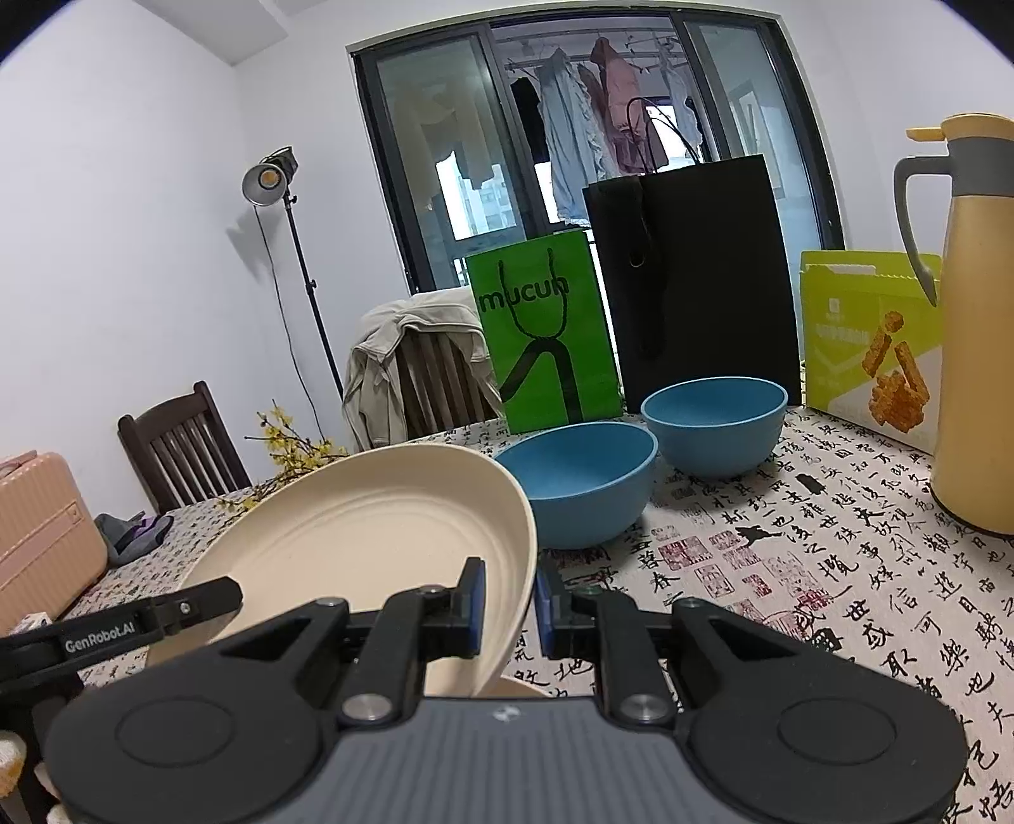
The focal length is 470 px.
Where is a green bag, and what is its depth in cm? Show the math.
Position in the image: (537, 290)
Opposite edges: (488, 349), (604, 320)
Size in the image = √((604 - 488)² + (349 - 320)²) = 120 px
Physical size ≈ 17.7 cm
Depth = focal length · physical size / size in the image = 470 · 17.7 / 120 = 69.3 cm
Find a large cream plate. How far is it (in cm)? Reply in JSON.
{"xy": [374, 525], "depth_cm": 21.2}
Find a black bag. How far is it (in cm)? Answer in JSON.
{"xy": [691, 250], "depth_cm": 54.2}
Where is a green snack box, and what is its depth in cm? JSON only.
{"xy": [871, 327], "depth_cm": 38.8}
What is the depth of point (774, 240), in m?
0.48
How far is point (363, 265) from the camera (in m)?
1.89
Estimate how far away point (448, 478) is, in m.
0.21
